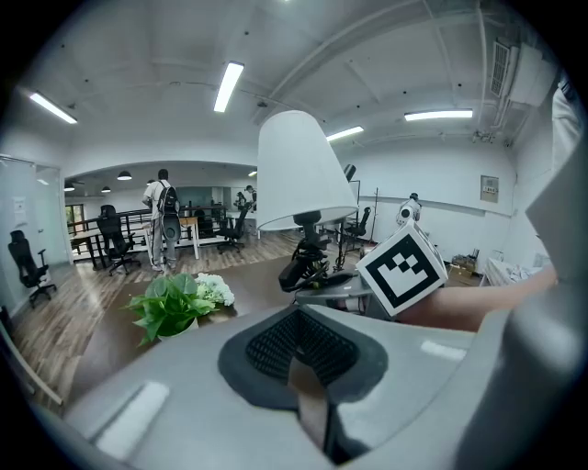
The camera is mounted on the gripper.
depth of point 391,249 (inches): 4
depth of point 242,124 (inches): 115
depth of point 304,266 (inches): 9
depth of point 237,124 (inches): 112
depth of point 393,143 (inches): 106
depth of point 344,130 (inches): 97
